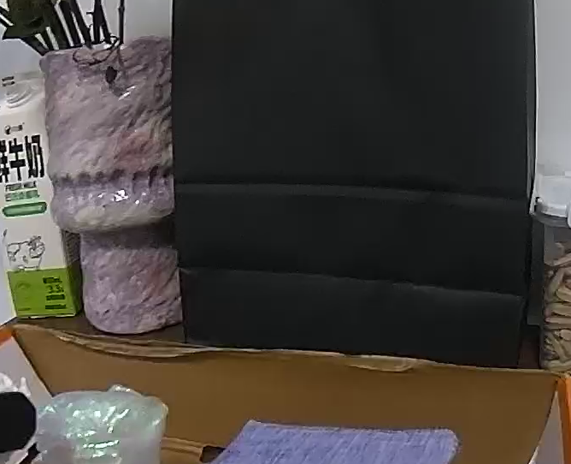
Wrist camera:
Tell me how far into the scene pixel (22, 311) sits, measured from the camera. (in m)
0.595 m.
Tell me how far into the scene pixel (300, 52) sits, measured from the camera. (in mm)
410 mm.
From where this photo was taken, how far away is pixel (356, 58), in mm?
394 mm.
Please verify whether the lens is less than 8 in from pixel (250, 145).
No.
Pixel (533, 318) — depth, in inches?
16.2 in.
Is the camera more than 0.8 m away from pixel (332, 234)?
No.
